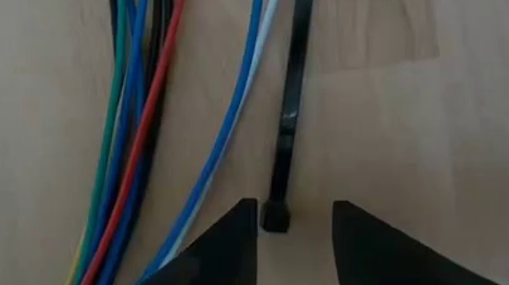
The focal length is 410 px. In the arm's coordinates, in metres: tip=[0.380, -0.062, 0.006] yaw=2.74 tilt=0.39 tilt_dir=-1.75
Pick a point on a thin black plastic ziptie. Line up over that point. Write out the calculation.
Thin black plastic ziptie: at (274, 209)
Spot straight below the gripper: (299, 214)
Gap right in the picture ≈ -0.006 m
Gap up in the picture ≈ 0.002 m
Picture right, in the arm's axes = (cos(yaw), sin(yaw)) = (cos(2.74), sin(2.74)) = (-0.920, 0.391)
Picture up, in the arm's axes = (-sin(yaw), cos(yaw)) = (-0.391, -0.920)
Move = gap right * picture right + gap up * picture up = -0.006 * (-0.920, 0.391) + 0.002 * (-0.391, -0.920) = (0.005, -0.004) m
Target = tip + move = (0.380, -0.062) + (0.005, -0.004) = (0.385, -0.066) m
Length of the move = sqrt(0.005^2 + (-0.004)^2) = 0.006 m
Lined up to begin with (within 0.02 m)? 0.006 < 0.02, so yes
